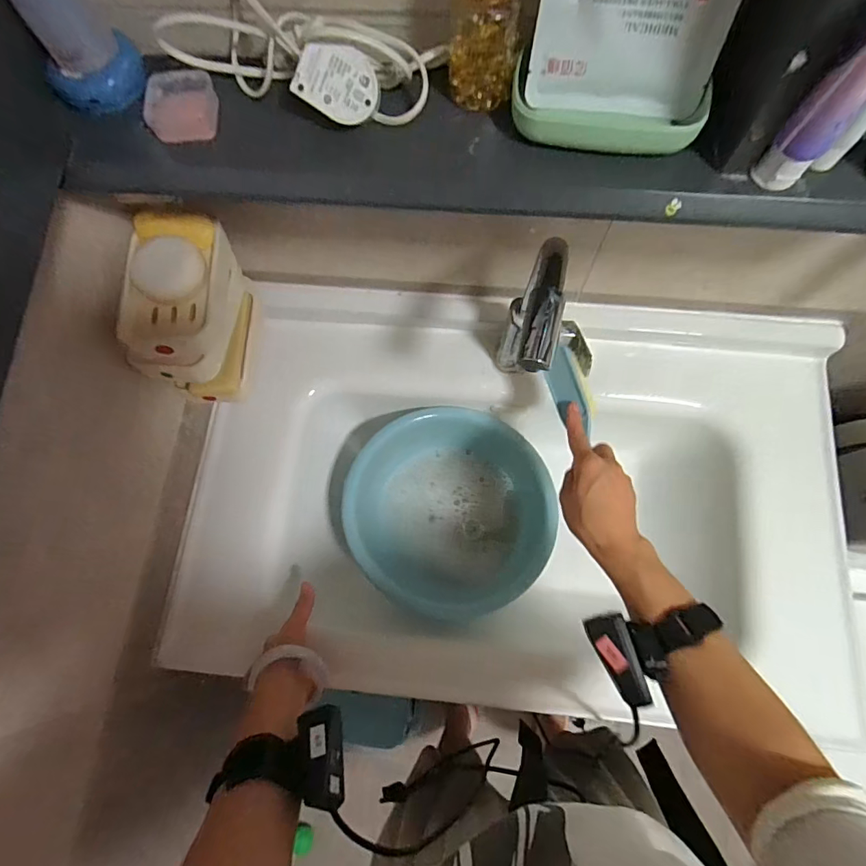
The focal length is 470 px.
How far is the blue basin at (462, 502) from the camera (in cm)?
65.9
